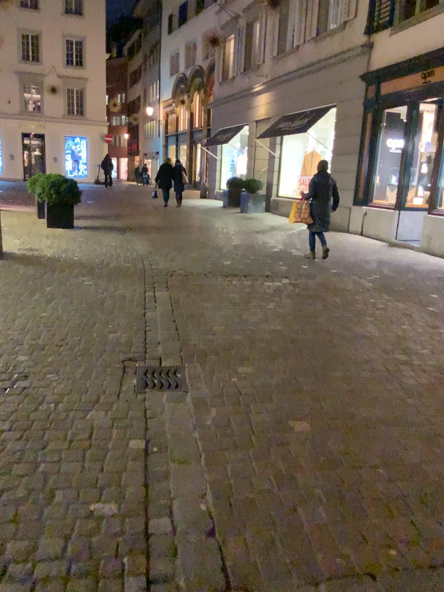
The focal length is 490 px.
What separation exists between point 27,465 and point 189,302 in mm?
2820

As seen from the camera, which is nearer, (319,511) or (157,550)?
(157,550)

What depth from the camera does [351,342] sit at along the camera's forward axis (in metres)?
3.99

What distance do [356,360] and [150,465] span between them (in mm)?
1908

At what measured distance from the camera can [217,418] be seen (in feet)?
8.85

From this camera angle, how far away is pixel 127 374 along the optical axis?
3203 mm

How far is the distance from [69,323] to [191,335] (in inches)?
40.0

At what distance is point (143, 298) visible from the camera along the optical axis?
16.2 feet

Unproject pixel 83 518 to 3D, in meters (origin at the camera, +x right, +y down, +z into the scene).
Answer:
(-0.53, 0.88, 1.88)

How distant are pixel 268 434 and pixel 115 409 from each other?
864 mm

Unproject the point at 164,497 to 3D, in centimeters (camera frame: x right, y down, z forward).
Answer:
(-24, 87, 204)

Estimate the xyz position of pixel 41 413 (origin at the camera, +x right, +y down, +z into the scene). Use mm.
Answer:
(-964, 668, 2627)

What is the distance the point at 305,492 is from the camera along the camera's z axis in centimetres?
210

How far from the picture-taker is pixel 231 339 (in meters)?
3.93

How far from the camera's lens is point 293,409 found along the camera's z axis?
2.82 meters

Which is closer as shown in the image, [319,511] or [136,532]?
[136,532]

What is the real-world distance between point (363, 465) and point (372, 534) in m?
0.46

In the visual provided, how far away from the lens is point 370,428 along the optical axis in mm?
2660

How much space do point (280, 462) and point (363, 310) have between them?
2931mm

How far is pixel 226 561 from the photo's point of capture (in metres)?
1.72
